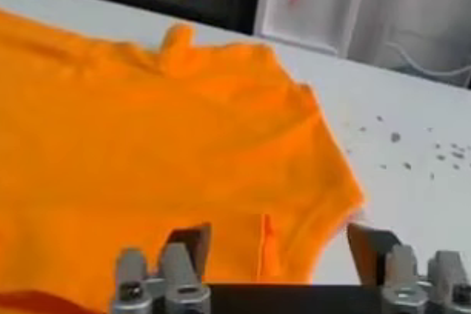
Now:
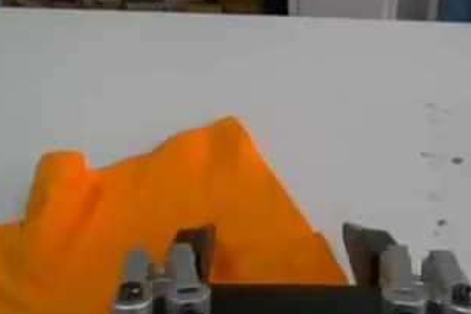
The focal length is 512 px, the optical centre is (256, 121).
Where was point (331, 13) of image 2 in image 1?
hidden
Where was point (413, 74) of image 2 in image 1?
[345, 88]
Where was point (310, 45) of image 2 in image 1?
[282, 59]
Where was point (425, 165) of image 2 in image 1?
[344, 130]
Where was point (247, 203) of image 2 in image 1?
[236, 125]
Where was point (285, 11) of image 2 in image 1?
hidden
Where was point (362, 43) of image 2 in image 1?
[316, 66]
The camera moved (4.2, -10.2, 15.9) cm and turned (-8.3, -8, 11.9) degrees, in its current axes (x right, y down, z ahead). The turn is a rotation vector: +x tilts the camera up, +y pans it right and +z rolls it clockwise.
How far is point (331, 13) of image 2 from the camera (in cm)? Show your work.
Same point in image 1: hidden, so can't triangulate
Estimated depth ≈ 137.8 cm
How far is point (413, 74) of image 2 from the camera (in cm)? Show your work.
Same point in image 1: (345, 88)
Lens distortion: small
With the camera's turn undone = (345, 88) rotated by (8.3, 8, -11.9) degrees = (406, -16)
Parallax in y = -16 - 74 = -90 px
Pixels from centre = -16 - 121 = -137 px
Depth = (focal length × move down - pixels from centre × move ahead) / parallax = (512 × (-10.2) - (-137) × 15.9) / (-90) = (-5222.4 - (-2178.3)) / (-90) = -3044.1 / (-90) = 33.8 cm
